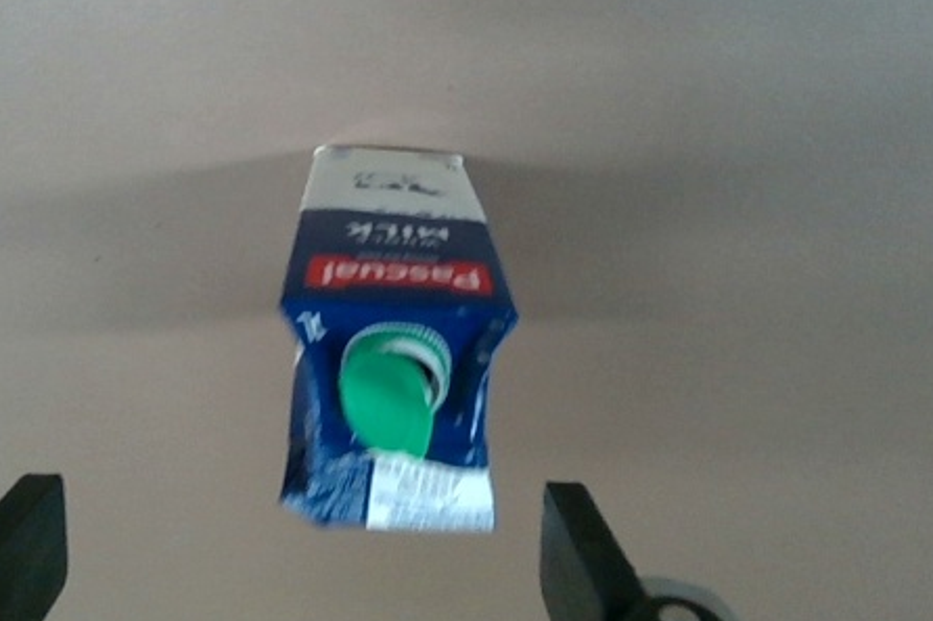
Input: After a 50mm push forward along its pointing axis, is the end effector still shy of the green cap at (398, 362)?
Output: yes
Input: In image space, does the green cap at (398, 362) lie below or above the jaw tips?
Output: above
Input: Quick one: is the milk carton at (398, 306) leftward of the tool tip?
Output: no
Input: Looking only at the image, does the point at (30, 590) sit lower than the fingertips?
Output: yes
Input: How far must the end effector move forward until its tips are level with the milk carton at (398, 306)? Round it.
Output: 7cm
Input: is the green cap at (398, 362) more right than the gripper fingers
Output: yes
